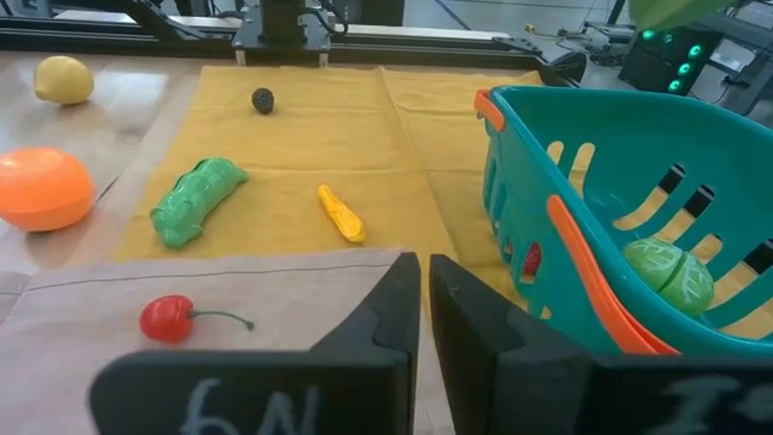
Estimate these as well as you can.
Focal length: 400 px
(1) If the gripper had to move its fingertip point to the small red toy berry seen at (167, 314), what x, y, z displacement in millimetres along the camera axes (x right, y down, z forward) would that be?
Solution: (-122, 33, 92)
